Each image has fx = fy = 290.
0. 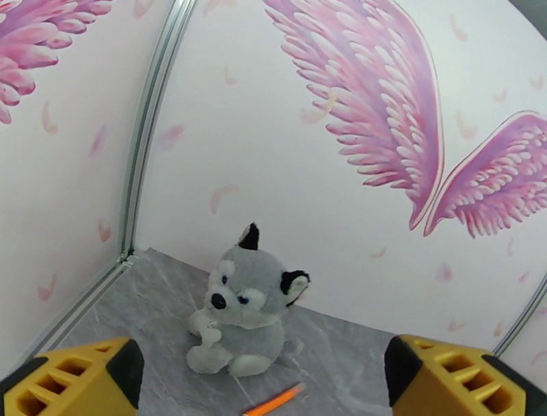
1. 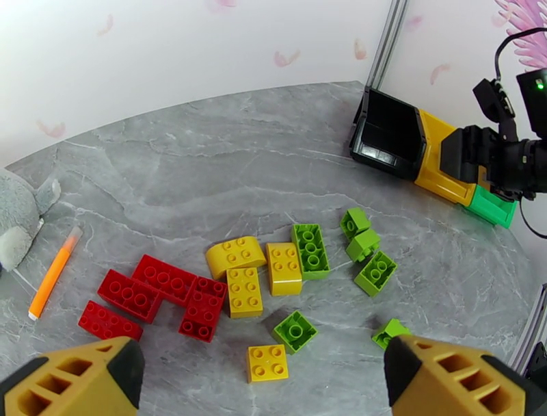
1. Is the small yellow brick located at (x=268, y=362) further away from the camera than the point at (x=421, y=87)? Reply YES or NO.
NO
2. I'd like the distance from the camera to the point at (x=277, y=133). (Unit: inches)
Close to 18.9 inches.
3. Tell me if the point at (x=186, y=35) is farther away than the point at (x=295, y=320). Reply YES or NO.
YES
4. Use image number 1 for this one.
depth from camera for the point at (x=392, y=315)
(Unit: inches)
It's roughly 11.8 inches from the lens.
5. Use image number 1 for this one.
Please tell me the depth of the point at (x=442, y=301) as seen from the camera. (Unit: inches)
About 12.4 inches from the camera.
